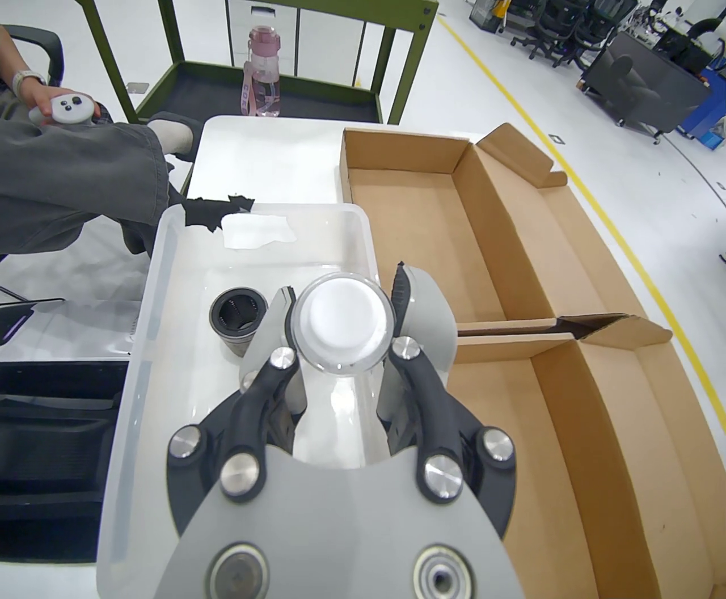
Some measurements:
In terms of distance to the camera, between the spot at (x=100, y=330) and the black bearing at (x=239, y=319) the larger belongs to the spot at (x=100, y=330).
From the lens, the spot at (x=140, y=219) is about forty-three centimetres away.
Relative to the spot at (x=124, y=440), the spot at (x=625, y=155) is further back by one hundred ninety-six centimetres.
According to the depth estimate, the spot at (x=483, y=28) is three hundred seven centimetres from the camera.
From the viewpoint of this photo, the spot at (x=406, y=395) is eight centimetres away.
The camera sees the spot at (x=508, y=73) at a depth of two hundred forty-six centimetres.
